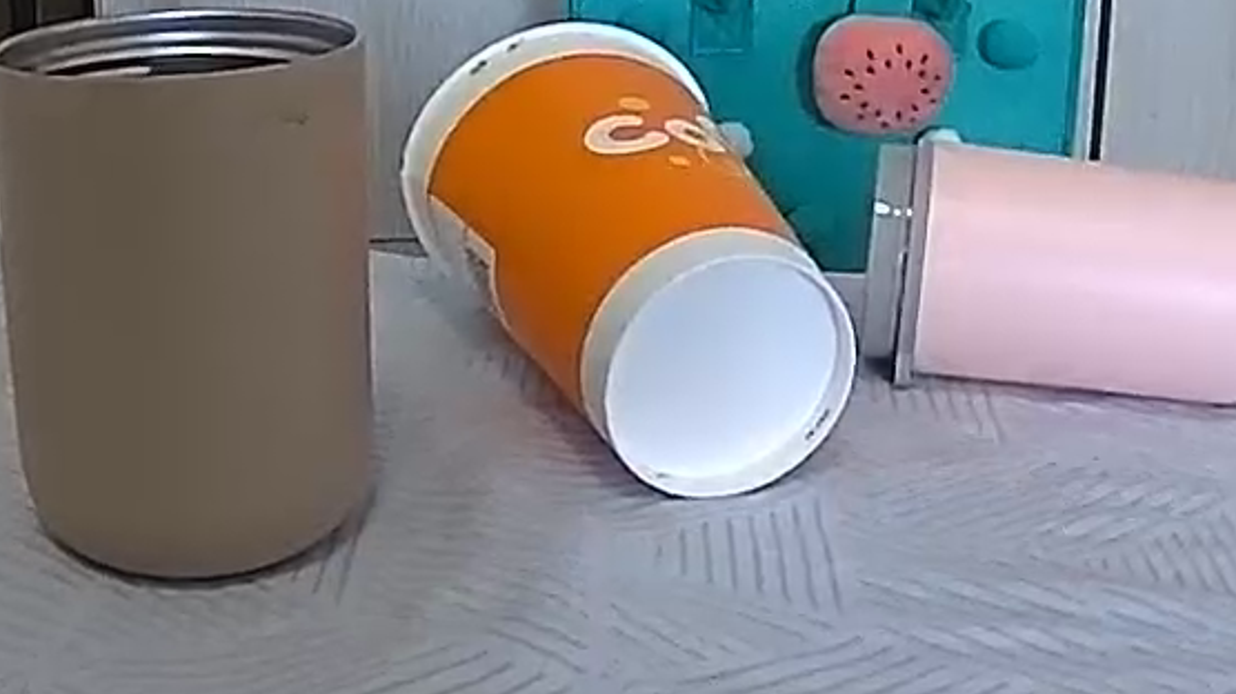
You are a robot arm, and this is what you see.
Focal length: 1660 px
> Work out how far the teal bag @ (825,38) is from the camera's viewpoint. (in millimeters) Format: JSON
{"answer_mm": 882}
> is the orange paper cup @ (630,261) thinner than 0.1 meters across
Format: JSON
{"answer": true}
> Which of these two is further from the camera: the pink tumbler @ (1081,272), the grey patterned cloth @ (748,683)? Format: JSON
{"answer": "pink tumbler"}
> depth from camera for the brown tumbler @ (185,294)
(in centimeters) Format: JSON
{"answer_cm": 29.1}
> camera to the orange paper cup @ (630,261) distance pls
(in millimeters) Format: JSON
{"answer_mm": 348}
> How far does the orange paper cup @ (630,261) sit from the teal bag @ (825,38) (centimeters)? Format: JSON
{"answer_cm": 56.6}
